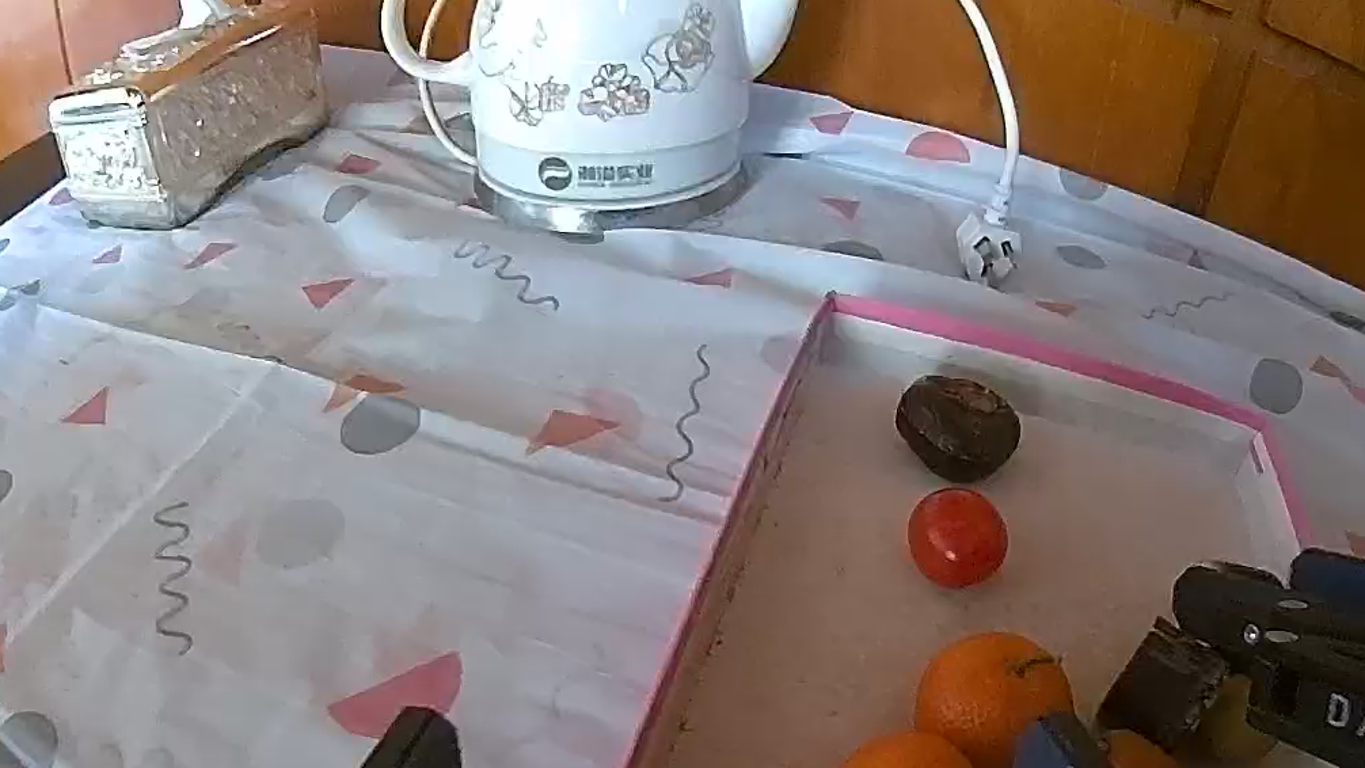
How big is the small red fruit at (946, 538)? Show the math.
Real size: about 2.9 cm
Edge pixels: (908, 538), (1007, 538)
Size in pixels = 1007 - 908 = 99 px
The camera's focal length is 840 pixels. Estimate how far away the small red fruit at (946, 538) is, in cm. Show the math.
Depth = focal length * real size / size in pixels = 840 * 2.9 / 99 = 24.6 cm
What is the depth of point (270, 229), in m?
0.39
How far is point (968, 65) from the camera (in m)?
0.45
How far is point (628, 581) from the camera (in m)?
0.24
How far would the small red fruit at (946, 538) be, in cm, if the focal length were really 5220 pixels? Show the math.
Depth = focal length * real size / size in pixels = 5220 * 2.9 / 99 = 152.9 cm
